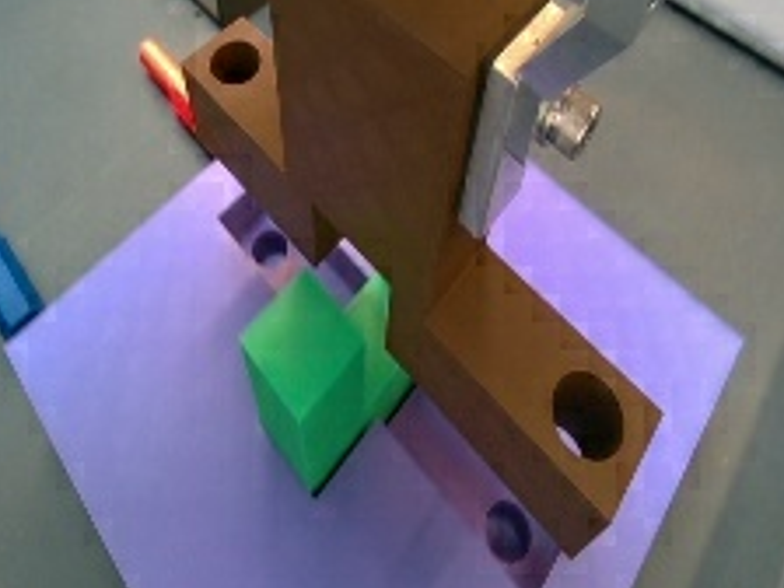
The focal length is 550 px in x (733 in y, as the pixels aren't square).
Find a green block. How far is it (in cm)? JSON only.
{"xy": [302, 355], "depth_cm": 17.7}
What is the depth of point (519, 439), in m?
0.154
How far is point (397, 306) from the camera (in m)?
0.173
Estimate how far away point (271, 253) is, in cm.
29.1
